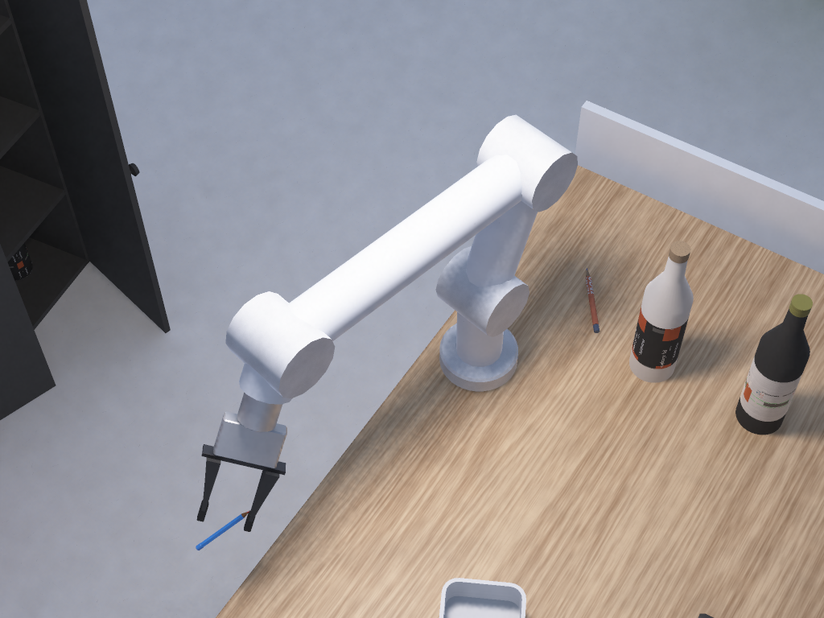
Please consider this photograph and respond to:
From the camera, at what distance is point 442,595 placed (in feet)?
6.209

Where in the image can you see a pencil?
(220, 531)

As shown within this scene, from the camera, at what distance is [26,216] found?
9.467 feet

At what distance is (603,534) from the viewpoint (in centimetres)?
200.7

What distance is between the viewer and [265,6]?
3.700 m

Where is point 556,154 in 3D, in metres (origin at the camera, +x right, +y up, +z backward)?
(0.203, 0.217, -1.851)

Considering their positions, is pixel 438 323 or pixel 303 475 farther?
pixel 438 323

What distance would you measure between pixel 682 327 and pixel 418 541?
0.531m

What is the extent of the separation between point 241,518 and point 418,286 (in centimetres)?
130.1

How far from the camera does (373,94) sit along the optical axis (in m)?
3.483

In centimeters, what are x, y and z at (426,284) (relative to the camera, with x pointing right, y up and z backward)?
(3.3, 5.8, -309.6)

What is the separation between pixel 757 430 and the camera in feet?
6.906

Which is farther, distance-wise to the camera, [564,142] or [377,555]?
[564,142]

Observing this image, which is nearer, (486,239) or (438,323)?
(486,239)

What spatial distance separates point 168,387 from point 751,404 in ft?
4.502

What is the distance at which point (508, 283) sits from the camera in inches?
78.81

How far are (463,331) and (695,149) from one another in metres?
0.593

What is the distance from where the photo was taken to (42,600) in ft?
8.584

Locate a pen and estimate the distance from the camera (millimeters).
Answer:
[592,302], 2264 millimeters
